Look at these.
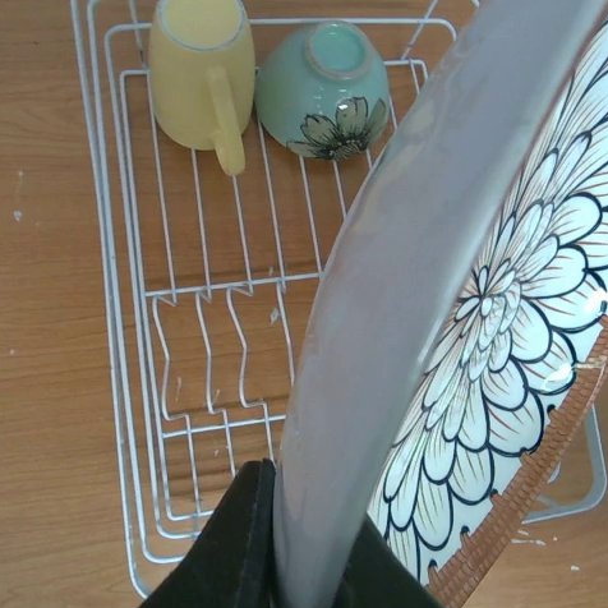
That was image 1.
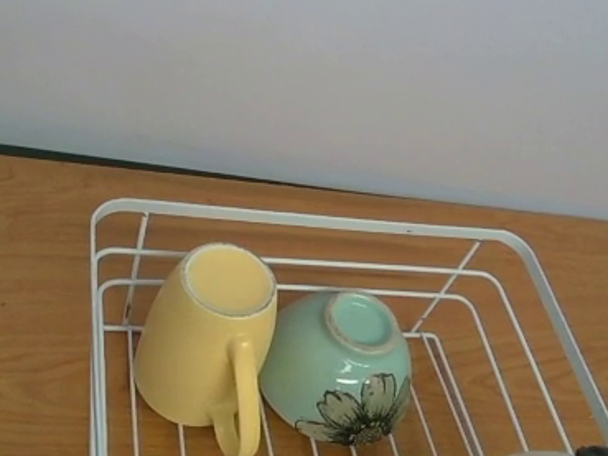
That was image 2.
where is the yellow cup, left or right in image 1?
left
